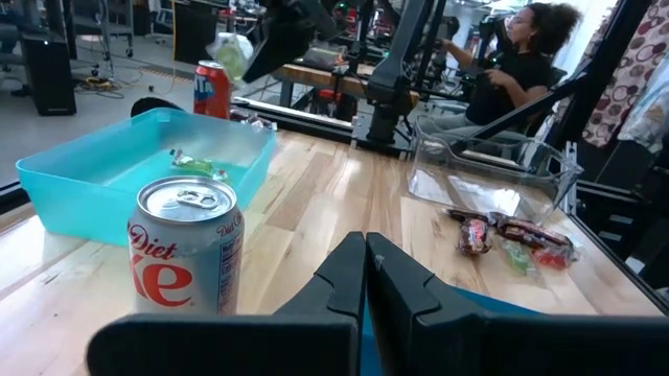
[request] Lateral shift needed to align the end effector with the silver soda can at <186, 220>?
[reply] left by 0.090 metres
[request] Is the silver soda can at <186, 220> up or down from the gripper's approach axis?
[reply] down
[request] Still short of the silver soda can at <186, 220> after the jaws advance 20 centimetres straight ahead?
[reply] no
